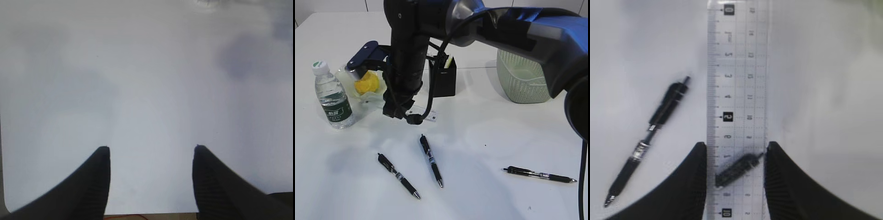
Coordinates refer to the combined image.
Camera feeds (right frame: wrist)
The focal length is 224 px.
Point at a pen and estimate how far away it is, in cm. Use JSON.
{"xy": [650, 138], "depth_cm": 21.5}
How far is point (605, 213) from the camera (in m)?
0.226
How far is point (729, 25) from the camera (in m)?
0.117
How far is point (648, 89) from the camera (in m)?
0.220
